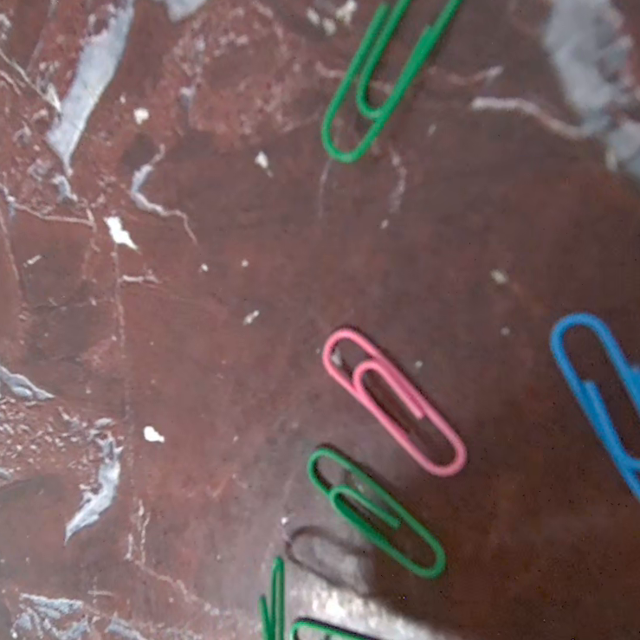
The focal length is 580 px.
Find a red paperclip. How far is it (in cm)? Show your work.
Pixel: (371, 362)
Edges: (329, 337), (461, 467)
Apparent size = √((461 − 329)² + (467 − 337)²) = 185 px
True size ≈ 2.9 cm
Depth = focal length × true size ÷ apparent size = 580 × 2.9 ÷ 185 = 9.1 cm
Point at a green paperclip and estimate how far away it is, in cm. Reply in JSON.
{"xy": [383, 27], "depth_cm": 8.4}
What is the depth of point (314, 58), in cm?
9.0
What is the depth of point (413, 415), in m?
0.094
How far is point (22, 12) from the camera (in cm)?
12.0
